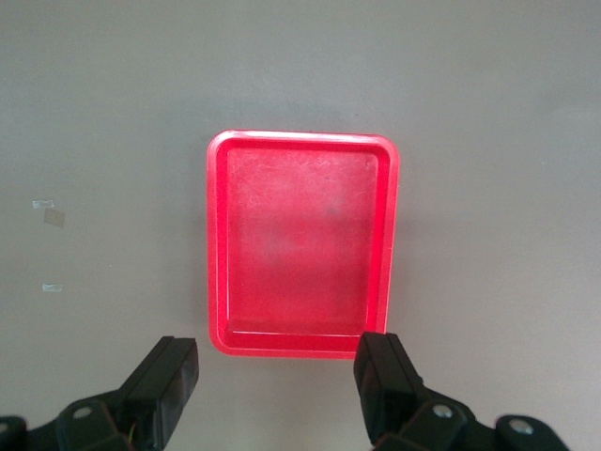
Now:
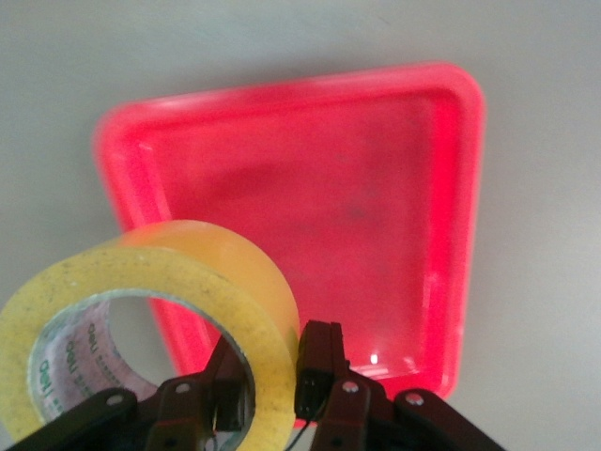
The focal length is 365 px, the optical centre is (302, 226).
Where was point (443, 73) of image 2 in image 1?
[380, 141]
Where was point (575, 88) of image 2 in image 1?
[452, 162]
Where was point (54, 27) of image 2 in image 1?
[204, 94]
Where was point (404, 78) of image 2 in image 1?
[361, 140]
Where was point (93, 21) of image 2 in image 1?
[222, 94]
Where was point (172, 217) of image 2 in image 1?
[231, 195]
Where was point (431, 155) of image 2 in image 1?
[375, 184]
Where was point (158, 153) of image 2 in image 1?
[234, 159]
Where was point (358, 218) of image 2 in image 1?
[333, 214]
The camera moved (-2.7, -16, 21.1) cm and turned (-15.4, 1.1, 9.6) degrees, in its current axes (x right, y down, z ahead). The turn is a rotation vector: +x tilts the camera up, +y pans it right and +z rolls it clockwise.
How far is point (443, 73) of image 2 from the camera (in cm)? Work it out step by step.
Match in image 1: (380, 141)
Lens distortion: small
With the camera's turn undone = (380, 141) rotated by (15.4, -1.1, -9.6) degrees = (355, 16)
Parallax in x = 355 - 443 = -88 px
Pixels from centre = 355 - 302 = 53 px
Depth = (focal length * move right - pixels from centre * move ahead) / parallax = (365 * (-2.7) - 53 * 21.1) / (-88) = (-985.5 - 1118.3) / (-88) = -2103.8 / (-88) = 23.9 cm
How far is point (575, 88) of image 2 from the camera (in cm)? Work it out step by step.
Match in image 1: (452, 162)
Lens distortion: small
With the camera's turn undone = (452, 162) rotated by (15.4, -1.1, -9.6) degrees = (436, 28)
Parallax in x = 436 - 575 = -139 px
Pixels from centre = 436 - 302 = 134 px
Depth = (focal length * move right - pixels from centre * move ahead) / parallax = (365 * (-2.7) - 134 * 21.1) / (-139) = (-985.5 - 2827.4) / (-139) = -3812.9 / (-139) = 27.4 cm
